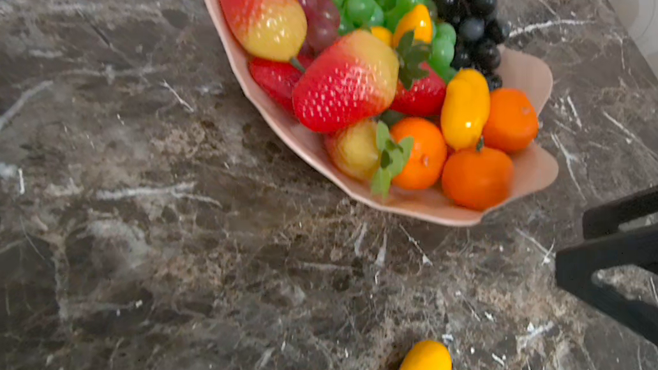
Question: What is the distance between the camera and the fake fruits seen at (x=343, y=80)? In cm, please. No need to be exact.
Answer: 21

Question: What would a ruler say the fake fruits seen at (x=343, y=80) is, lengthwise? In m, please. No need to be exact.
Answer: 0.06

